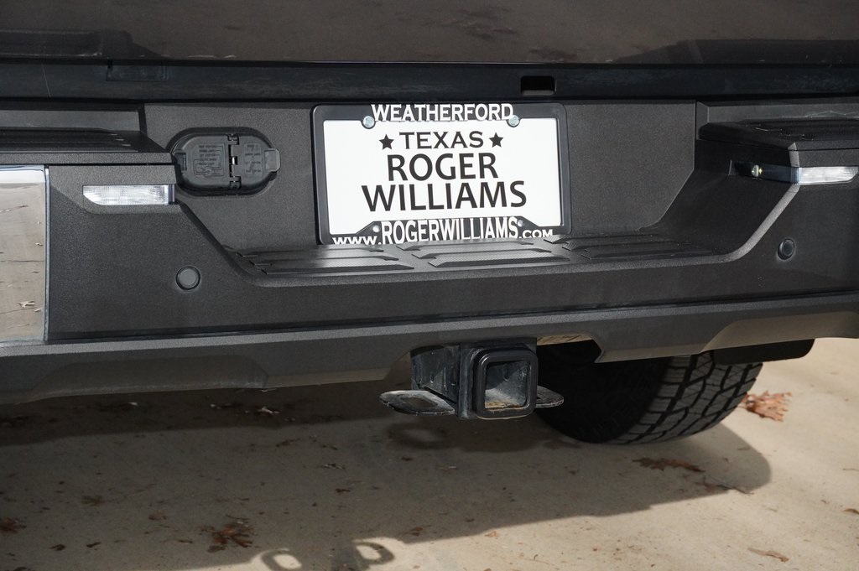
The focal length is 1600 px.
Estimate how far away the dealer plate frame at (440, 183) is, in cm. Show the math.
Opposite edges: (315, 177), (567, 165)
Real size ~ 28.7 cm
Size in pixels = sqrt((567 - 315)**2 + (177 - 165)**2) = 252 px
Distance from the camera = focal length * real size / size in pixels = 1600 * 28.7 / 252 = 182.2 cm
